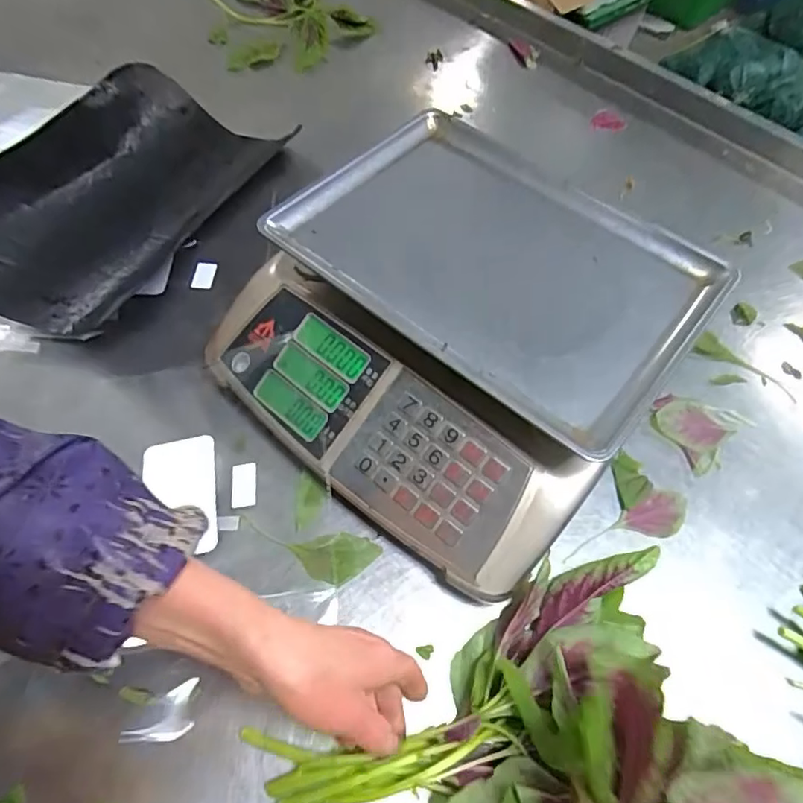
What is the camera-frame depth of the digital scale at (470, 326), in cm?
49.2
